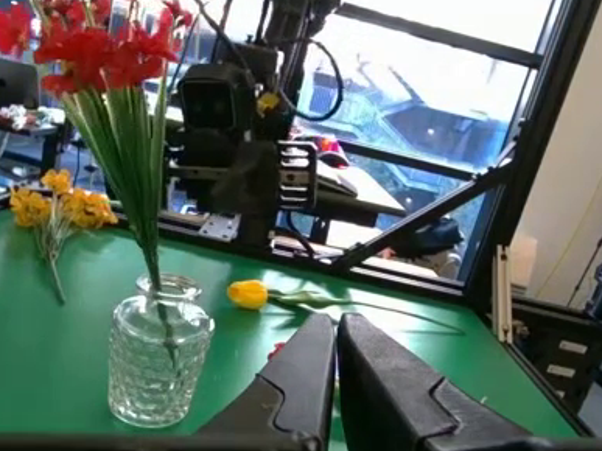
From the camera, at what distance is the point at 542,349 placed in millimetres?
843

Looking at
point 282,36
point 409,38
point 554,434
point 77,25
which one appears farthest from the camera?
point 409,38

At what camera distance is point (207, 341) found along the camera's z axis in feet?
1.158

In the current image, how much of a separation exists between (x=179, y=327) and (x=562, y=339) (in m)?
0.731

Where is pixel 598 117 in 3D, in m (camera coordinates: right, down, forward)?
(1.816, -0.659, 3.139)

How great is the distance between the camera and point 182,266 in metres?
0.674

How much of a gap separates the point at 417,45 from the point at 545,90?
2699 mm

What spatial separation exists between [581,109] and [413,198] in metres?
1.136

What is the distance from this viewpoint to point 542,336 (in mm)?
839

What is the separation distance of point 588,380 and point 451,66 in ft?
9.276

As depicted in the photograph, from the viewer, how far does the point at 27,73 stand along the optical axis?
85.32 inches

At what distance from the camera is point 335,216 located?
3.617 feet

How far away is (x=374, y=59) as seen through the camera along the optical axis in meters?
3.269

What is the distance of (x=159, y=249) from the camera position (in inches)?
28.10

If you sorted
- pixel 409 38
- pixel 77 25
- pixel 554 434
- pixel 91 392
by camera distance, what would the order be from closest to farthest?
pixel 77 25
pixel 91 392
pixel 554 434
pixel 409 38

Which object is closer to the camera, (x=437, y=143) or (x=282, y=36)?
(x=282, y=36)

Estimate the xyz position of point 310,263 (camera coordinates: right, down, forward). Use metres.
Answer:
(0.014, 0.060, 0.779)

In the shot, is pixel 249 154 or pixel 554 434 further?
pixel 554 434

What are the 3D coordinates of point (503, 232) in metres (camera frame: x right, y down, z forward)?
(0.314, 0.012, 0.791)

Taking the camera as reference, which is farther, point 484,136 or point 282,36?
point 484,136

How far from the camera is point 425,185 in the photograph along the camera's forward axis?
349.4 cm

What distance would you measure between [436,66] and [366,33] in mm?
503

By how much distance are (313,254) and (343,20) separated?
9.050 feet
